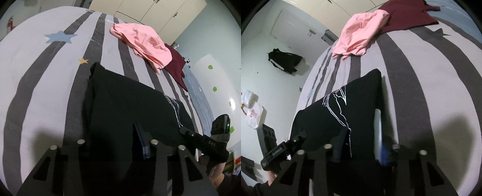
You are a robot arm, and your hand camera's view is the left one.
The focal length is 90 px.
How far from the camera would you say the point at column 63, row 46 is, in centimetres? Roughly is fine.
17 centimetres
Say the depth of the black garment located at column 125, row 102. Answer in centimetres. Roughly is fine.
16 centimetres
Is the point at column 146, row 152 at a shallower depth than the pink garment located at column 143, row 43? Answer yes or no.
Yes
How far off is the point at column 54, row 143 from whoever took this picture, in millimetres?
85 millimetres
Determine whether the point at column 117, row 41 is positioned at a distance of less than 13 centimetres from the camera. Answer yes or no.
No
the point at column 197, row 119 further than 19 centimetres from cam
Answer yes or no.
Yes
